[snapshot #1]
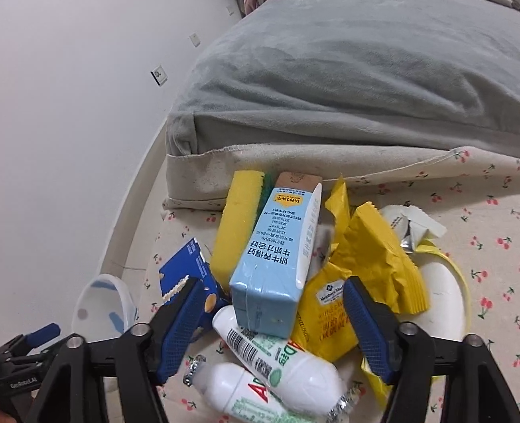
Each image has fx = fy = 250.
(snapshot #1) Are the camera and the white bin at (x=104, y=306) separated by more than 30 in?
no
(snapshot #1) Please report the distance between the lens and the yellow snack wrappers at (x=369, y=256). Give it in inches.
5.1 in
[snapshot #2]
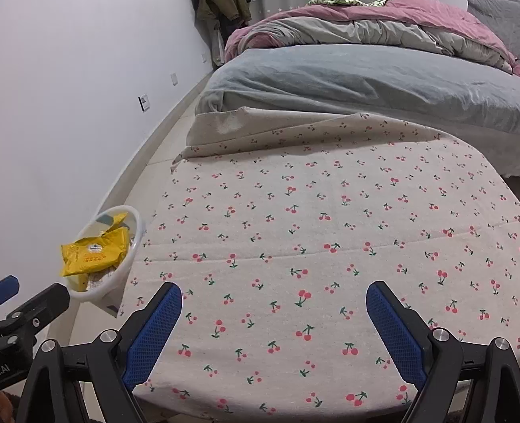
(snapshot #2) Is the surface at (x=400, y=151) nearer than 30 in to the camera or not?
yes
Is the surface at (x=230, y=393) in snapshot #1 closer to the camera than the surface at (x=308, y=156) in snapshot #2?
yes
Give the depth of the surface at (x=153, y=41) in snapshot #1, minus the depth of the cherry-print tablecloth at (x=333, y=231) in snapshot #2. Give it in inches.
25.3 in
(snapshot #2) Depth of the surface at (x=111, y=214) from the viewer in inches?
15.7 in
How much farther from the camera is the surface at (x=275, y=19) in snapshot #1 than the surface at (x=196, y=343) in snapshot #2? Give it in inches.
2.5 in
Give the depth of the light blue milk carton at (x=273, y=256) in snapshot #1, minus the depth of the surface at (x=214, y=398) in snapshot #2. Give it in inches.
-1.5 in
